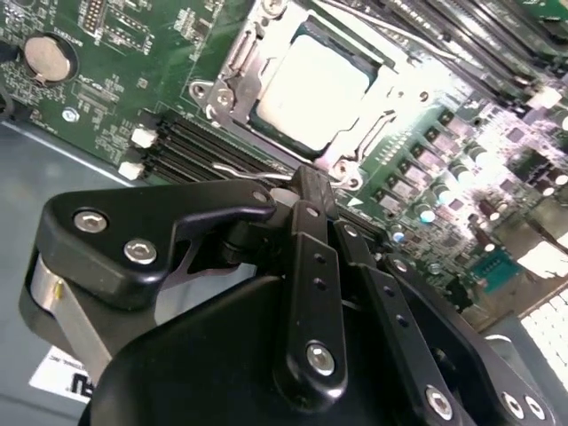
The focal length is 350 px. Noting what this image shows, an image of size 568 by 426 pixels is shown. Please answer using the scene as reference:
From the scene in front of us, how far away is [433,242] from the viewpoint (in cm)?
21.5

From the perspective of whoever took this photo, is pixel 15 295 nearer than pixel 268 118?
Yes

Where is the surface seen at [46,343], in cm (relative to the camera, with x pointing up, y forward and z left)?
(-4.4, 11.4, 7.7)

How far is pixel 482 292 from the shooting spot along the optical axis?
22.2 centimetres

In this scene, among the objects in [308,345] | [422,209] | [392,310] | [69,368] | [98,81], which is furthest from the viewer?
[422,209]

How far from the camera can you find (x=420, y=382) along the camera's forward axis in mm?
66

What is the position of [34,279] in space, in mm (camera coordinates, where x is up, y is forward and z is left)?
(-15, 76, 54)

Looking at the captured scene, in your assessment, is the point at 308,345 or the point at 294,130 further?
the point at 294,130

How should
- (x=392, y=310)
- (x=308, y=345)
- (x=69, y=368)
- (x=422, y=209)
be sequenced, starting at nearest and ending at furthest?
(x=308, y=345) < (x=392, y=310) < (x=69, y=368) < (x=422, y=209)

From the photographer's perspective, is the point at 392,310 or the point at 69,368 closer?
the point at 392,310

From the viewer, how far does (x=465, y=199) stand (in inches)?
7.82

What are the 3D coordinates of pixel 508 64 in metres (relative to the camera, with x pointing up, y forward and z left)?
(0.067, 0.158, -0.103)

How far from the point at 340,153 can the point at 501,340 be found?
0.141 meters

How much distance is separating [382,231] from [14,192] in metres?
0.186

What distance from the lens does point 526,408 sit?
0.253 ft

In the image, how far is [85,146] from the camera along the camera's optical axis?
190mm

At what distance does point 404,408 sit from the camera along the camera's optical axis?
63 mm

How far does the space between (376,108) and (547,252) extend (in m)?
0.117

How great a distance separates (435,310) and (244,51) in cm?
13.0

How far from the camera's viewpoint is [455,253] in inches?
8.62

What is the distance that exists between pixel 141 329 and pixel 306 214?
0.063 m

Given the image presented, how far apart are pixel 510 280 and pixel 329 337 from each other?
0.629 ft

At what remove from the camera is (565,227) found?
0.581 ft
